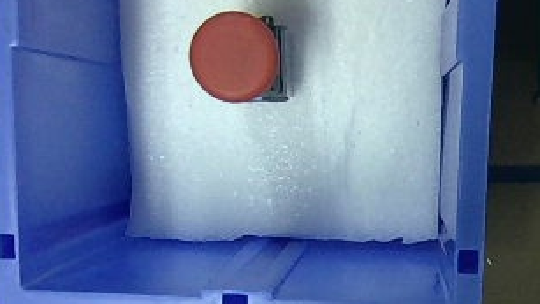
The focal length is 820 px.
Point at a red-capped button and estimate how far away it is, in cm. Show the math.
Pixel: (236, 55)
Edge pixels: (234, 11), (234, 101)
Span in the image = 101 - 11 = 90 px
Actual span: about 3.8 cm
Distance = focal length * actual span / span in the image = 820 * 3.8 / 90 = 34.6 cm
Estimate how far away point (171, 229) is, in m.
0.44
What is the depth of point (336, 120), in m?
0.43
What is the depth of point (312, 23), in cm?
42.0
